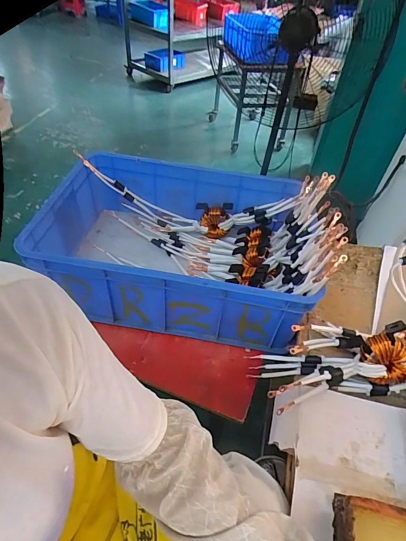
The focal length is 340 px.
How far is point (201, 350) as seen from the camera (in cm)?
74.7

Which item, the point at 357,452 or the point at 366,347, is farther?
the point at 366,347

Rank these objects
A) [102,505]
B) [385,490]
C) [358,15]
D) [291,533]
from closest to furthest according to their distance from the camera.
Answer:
[291,533], [102,505], [385,490], [358,15]

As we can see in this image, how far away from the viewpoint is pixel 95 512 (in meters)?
0.416

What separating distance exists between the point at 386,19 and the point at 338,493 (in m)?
1.895

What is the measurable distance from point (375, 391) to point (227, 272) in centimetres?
40.8

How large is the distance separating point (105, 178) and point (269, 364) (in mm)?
651

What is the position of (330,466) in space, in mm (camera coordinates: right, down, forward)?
(200, 308, 530)

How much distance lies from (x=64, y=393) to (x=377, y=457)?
0.526 m

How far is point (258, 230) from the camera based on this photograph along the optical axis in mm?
876

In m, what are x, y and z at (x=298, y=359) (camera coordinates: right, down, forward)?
(0.187, 0.175, 0.663)

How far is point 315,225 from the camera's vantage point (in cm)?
74.0

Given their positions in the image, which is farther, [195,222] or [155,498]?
[195,222]

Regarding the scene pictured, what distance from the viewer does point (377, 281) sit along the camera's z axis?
2.777ft

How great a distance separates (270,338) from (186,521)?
436 millimetres

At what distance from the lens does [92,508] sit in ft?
1.372

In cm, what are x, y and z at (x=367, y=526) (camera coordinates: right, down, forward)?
(20.8, 32.4, 42.6)

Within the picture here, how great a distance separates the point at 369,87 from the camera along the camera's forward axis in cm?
156.5

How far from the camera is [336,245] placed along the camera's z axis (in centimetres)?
61.1

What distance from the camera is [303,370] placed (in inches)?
25.87

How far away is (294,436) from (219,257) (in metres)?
0.473

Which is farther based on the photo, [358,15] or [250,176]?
[358,15]

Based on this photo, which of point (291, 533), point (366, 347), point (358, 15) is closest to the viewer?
point (291, 533)
